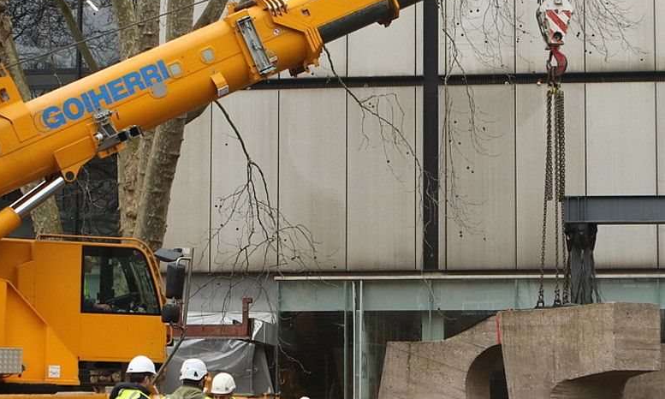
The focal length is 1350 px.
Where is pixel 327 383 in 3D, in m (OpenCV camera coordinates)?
(-0.09, 3.25, 23.80)

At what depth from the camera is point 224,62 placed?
14.9 meters

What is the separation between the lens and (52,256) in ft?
50.6

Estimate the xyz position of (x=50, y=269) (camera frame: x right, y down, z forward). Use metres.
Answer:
(-3.21, 0.80, 15.42)

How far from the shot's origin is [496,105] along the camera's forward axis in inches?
930

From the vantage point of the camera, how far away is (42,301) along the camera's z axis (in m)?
15.3

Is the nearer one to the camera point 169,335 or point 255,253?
point 169,335

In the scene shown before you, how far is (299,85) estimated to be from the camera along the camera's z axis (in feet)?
78.8

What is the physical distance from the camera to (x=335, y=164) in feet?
78.1

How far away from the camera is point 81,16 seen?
998 inches

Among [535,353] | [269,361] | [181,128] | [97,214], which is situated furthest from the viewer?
[97,214]

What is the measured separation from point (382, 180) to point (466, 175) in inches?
58.6

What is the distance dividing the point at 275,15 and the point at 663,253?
34.5 feet

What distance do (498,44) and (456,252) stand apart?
12.3 feet

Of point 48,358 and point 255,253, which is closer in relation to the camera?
point 48,358

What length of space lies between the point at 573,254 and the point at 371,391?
964cm

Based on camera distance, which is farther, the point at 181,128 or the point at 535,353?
the point at 181,128

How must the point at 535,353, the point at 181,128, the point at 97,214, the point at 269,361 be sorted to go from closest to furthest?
the point at 535,353 < the point at 181,128 < the point at 269,361 < the point at 97,214

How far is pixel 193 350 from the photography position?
63.4 feet

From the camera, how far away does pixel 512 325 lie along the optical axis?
13697 mm

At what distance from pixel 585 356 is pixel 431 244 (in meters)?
10.7

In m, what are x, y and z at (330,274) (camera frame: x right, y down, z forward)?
(-0.03, 1.32, 23.70)

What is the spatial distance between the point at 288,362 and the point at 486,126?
545 centimetres
